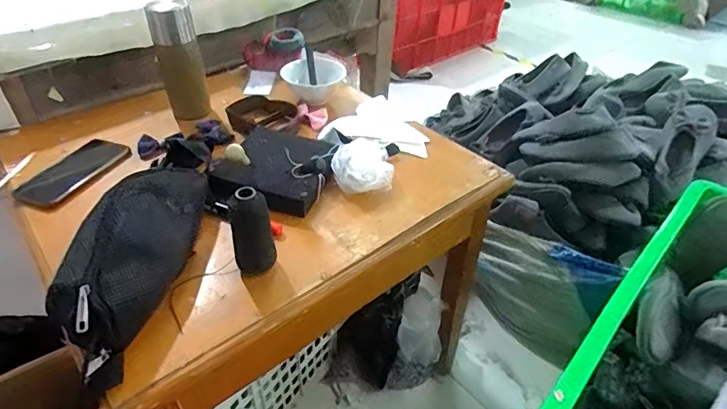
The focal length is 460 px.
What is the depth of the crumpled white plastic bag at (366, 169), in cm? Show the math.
Edges: (330, 166), (393, 166)
Real size ≈ 9.6 cm
Size in the image = 393 − 330 = 63 px
Distance = focal length × real size ÷ size in the image = 460 × 9.6 ÷ 63 = 70.1 cm
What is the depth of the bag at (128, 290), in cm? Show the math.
Edges: (202, 173), (86, 387)
Real size ≈ 27.6 cm
Size in the image = √((202 − 86)² + (387 − 173)²) = 243 px
Distance = focal length × real size ÷ size in the image = 460 × 27.6 ÷ 243 = 52.2 cm
